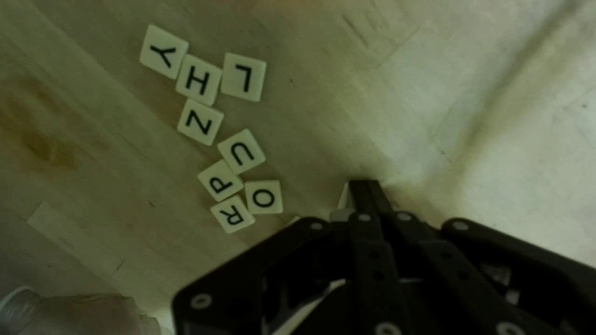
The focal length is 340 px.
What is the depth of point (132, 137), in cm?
17.9
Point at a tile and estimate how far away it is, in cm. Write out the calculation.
Location: (164, 50)
Edges: (143, 42), (182, 61)
Apparent size = √((182 - 143)² + (61 - 42)²) = 43 px
Actual size ≈ 1.9 cm
Distance = focal length · actual size / apparent size = 340 · 1.9 / 43 = 15.0 cm
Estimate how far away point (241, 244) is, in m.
0.198
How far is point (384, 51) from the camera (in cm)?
14.9
